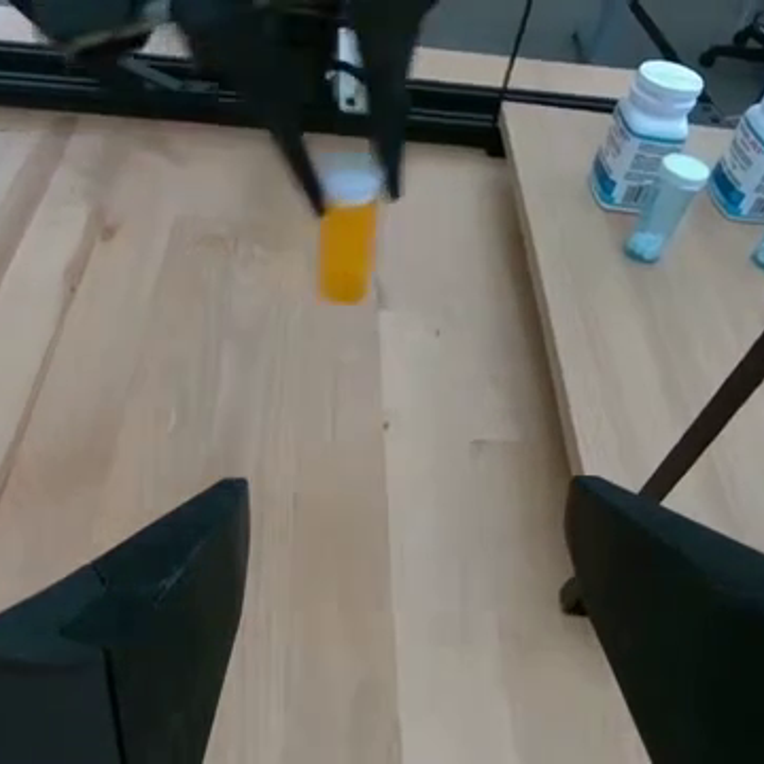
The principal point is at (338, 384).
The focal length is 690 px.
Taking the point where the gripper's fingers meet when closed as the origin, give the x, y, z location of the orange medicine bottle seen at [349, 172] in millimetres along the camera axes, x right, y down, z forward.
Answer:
[-7, -100, 153]
